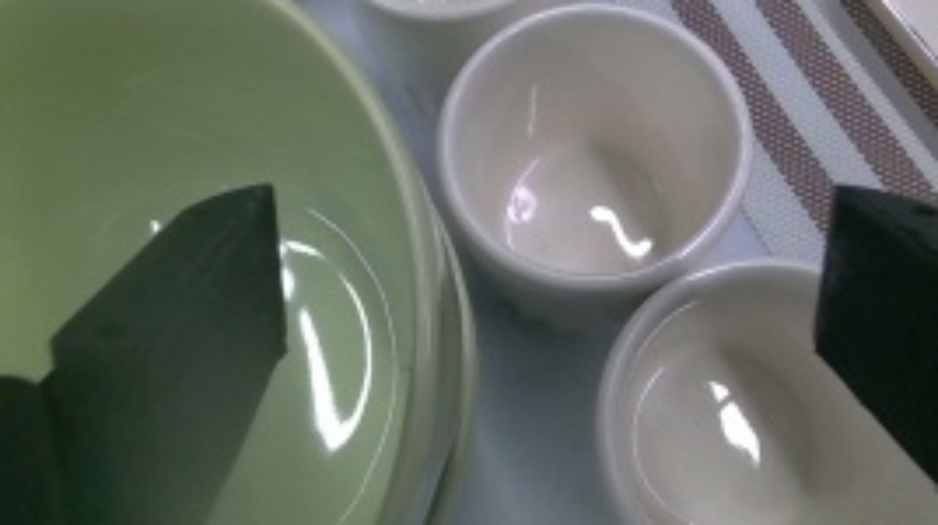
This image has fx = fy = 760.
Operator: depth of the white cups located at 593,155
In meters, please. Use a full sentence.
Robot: From where the picture was taken, the white cups located at 593,155 is about 0.213 m away.
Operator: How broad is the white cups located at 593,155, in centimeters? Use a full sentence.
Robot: The white cups located at 593,155 is roughly 6.3 cm across.
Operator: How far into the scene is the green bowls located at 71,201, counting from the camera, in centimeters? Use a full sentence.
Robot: From where the picture was taken, the green bowls located at 71,201 is about 15.7 cm away.
